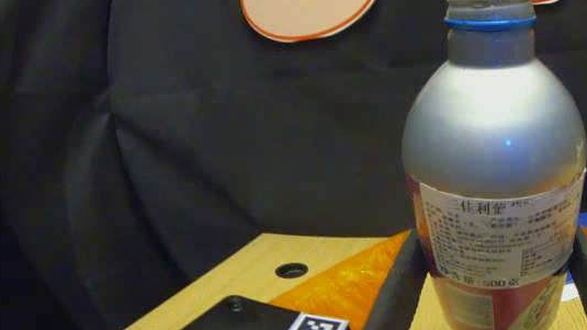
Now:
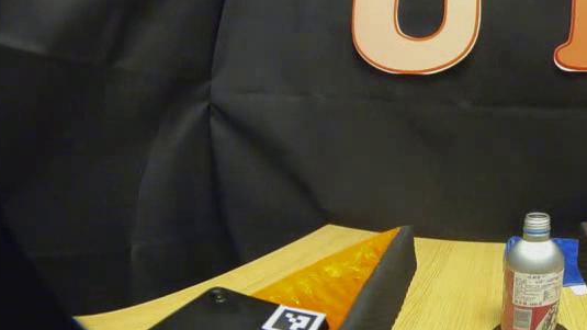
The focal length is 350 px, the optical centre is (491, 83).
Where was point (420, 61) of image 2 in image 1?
[319, 21]
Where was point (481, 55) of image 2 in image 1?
[390, 1]
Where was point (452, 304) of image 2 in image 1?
hidden
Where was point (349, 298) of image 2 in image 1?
on the gripper
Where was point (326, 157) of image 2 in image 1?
[237, 154]
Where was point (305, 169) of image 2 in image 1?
[220, 172]
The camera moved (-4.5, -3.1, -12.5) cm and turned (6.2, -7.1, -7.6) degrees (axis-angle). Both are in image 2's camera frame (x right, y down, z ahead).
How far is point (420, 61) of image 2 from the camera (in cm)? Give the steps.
Match in image 1: (319, 21)
Lens distortion: too large to triangulate
Depth ≈ 57.1 cm
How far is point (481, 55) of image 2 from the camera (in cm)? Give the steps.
Match in image 1: (390, 1)
Lens distortion: too large to triangulate
Depth ≈ 56.7 cm
